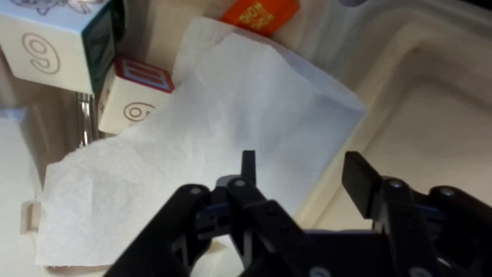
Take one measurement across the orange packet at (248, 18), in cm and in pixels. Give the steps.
True size ≈ 3.7 cm
Endpoints: (220, 18), (290, 18)
Apparent size = 290 - 220 = 70 px
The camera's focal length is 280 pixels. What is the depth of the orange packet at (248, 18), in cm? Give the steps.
Depth = focal length × true size / apparent size = 280 × 3.7 / 70 = 14.8 cm
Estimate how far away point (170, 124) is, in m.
0.150
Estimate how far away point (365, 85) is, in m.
0.174
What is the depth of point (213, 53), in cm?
14.3
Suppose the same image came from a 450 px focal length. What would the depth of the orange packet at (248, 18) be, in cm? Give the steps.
Depth = focal length × true size / apparent size = 450 × 3.7 / 70 = 23.8 cm
